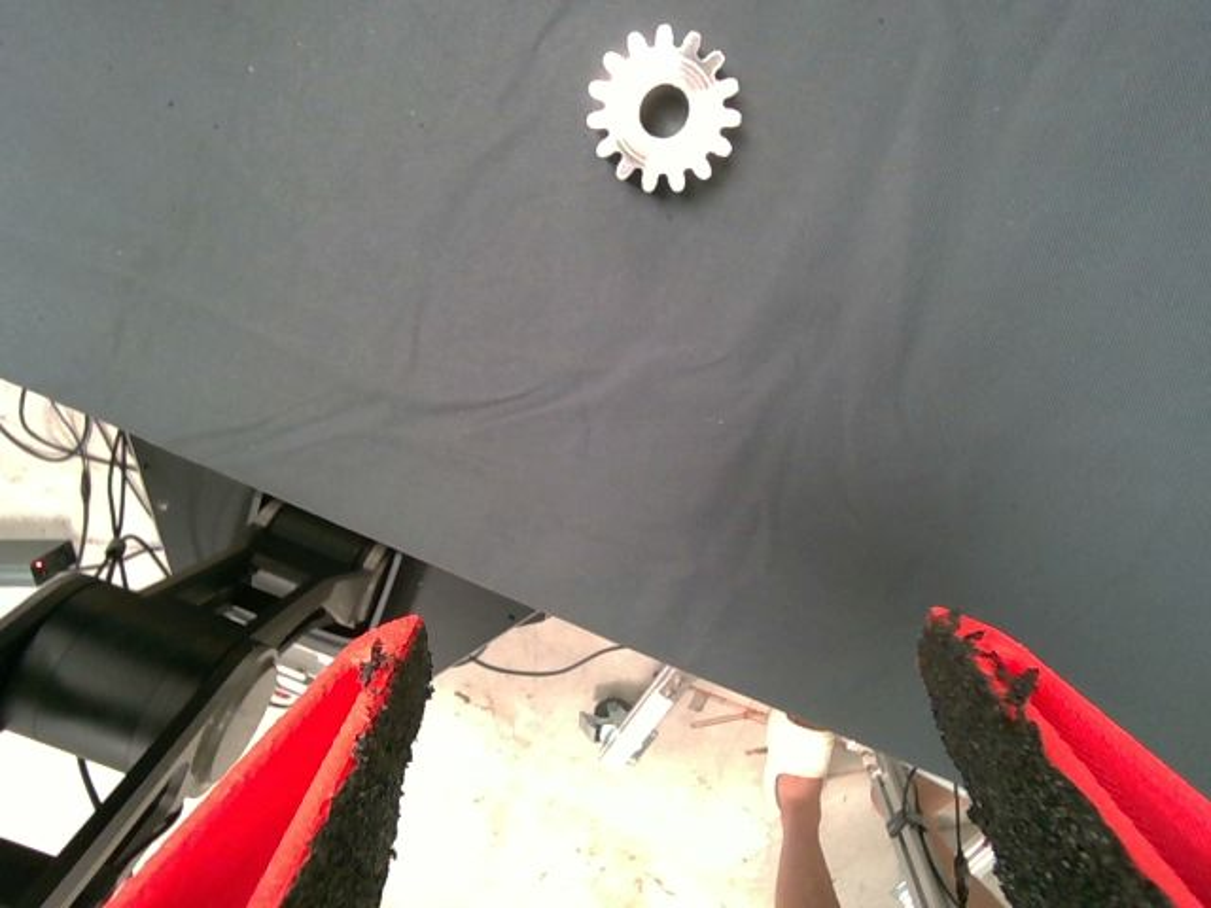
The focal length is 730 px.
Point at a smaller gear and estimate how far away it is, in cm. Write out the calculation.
Location: (653, 67)
Edges: (598, 108), (733, 108)
Size in the image = 733 - 598 = 135 px
True size ~ 4.7 cm
Distance = focal length * true size / size in the image = 730 * 4.7 / 135 = 25.4 cm
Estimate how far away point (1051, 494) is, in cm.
30.7
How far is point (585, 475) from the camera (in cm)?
31.5
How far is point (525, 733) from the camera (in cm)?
147.5
